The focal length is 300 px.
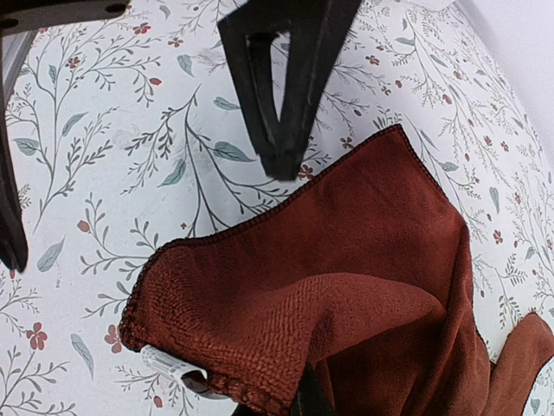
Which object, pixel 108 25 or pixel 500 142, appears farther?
pixel 500 142

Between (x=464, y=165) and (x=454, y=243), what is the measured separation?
0.10 m

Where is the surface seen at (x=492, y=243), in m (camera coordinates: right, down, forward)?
(0.219, 0.039, 0.245)

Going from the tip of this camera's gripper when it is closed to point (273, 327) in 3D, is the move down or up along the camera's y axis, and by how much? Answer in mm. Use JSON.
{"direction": "up", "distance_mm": 20}

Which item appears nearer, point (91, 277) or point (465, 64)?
point (91, 277)

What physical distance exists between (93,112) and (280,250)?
18.4 cm

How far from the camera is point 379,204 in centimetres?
22.3

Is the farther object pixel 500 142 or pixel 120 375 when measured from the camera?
pixel 500 142

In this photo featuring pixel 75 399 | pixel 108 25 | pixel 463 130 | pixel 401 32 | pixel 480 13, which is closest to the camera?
pixel 75 399

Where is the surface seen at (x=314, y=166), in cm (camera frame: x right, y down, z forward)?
(2.8, -3.0, 22.6)

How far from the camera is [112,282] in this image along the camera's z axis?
0.543ft

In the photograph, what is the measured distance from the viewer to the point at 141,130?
0.20 metres

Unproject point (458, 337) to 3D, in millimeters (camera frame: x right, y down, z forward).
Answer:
(135, 98, 178)

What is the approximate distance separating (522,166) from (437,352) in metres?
0.30

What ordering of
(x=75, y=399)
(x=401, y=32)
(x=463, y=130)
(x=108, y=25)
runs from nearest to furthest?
(x=75, y=399) → (x=108, y=25) → (x=463, y=130) → (x=401, y=32)

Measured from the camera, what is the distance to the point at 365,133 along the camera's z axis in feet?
0.82

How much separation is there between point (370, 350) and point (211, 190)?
0.514 ft

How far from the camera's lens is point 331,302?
0.351 feet

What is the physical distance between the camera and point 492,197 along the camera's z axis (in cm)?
26.6

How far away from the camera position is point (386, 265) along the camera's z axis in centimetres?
20.5

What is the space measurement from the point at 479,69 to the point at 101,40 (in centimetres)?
51.5

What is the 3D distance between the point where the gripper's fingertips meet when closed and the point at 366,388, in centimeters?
11.5

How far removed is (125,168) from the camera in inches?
7.55

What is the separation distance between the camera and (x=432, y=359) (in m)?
0.17

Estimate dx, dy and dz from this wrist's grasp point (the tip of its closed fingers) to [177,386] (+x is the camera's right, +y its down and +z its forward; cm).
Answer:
(-6.5, 6.0, 6.0)

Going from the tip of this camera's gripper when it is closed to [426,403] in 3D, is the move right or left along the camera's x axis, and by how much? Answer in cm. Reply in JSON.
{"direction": "right", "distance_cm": 10.1}

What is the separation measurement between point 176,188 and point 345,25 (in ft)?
0.51
